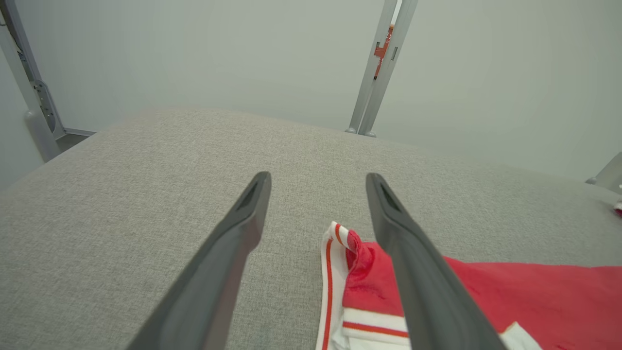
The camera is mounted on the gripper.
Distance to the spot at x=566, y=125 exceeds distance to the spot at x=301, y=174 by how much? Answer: 448mm.
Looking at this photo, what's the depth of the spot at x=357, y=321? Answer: 164mm.
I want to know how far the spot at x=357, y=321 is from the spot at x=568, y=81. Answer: 981mm.
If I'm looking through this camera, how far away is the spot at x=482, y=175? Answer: 398mm.
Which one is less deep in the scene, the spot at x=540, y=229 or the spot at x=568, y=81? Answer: The spot at x=540, y=229.
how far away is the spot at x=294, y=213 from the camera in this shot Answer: 248mm.
